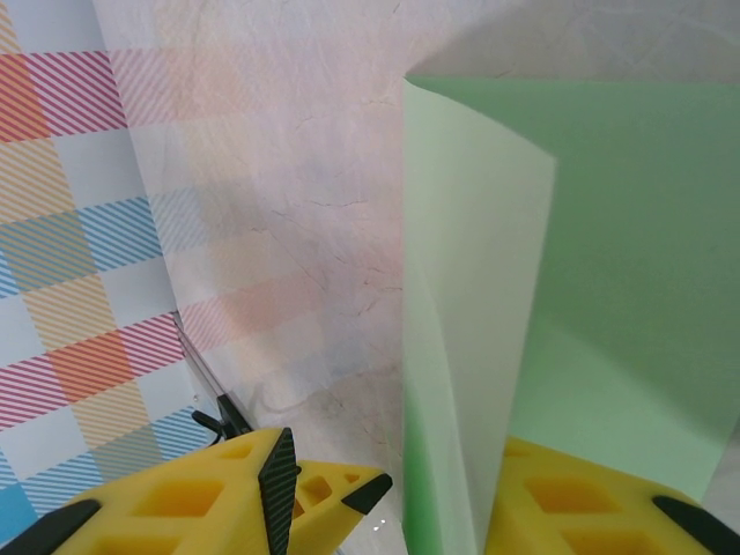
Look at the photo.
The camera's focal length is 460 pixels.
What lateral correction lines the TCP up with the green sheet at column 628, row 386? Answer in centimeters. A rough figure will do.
That's 6 cm right.
